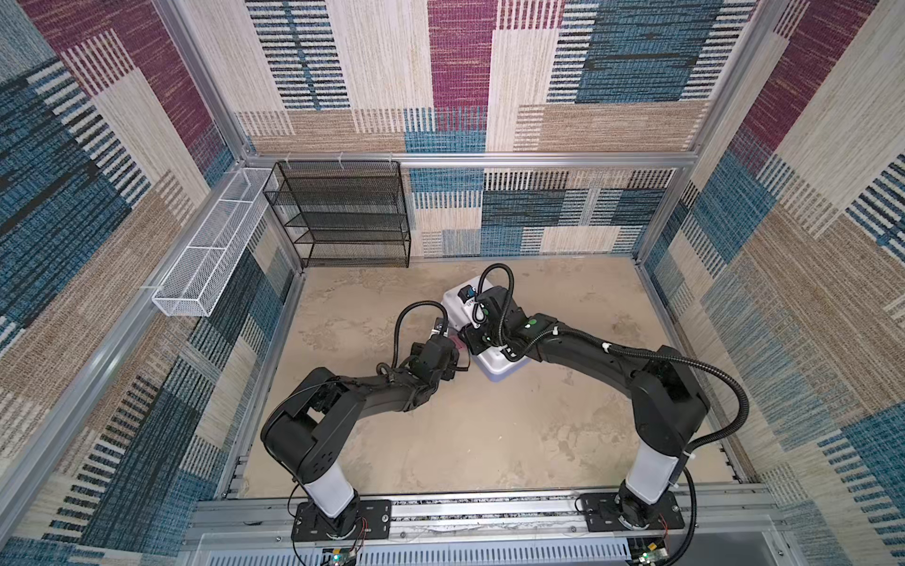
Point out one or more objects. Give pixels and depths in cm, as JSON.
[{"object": "black wire shelf rack", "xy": [337, 213], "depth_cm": 112.6}, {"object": "aluminium front rail", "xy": [488, 520], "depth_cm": 76.4}]
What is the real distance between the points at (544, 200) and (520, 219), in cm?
10.0
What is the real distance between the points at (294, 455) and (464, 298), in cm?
45.3
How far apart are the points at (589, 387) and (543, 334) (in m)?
0.41
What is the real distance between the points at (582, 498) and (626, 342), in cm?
44.8
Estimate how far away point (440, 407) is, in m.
0.90
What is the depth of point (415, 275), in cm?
120.5
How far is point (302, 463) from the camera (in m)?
0.45
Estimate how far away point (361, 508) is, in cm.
75.8
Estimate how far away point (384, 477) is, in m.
0.80
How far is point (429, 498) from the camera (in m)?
0.78
